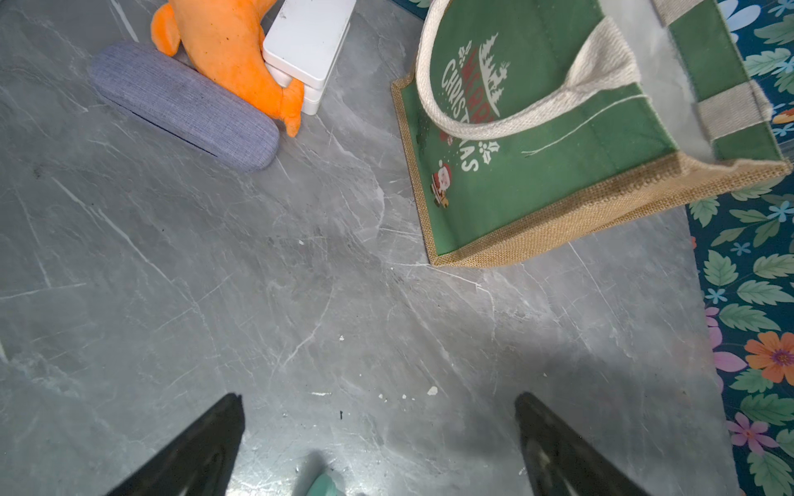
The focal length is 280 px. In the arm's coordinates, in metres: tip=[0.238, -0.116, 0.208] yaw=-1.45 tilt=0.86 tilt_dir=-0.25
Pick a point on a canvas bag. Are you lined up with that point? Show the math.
Canvas bag: pixel (559, 149)
Spot straight below the gripper: (305, 367)
Offset right in the image ≈ 0.137 m
Offset up in the image ≈ 0.142 m
Image right, in the arm's axes = (cos(yaw), sin(yaw)) = (cos(-1.45), sin(-1.45)) = (0.121, -0.993)
Image up, in the arm's axes = (-sin(yaw), cos(yaw)) = (0.993, 0.121)
Move = offset right × image right + offset up × image up = 0.137 × (0.121, -0.993) + 0.142 × (0.993, 0.121) = (0.158, -0.119) m
Goal = tip + move = (0.238, -0.116) + (0.158, -0.119) = (0.396, -0.235) m
Distance to move = √(0.158² + (-0.119)²) = 0.198 m
Lined up (within 0.02 m)? 0.198 ≥ 0.02, so no
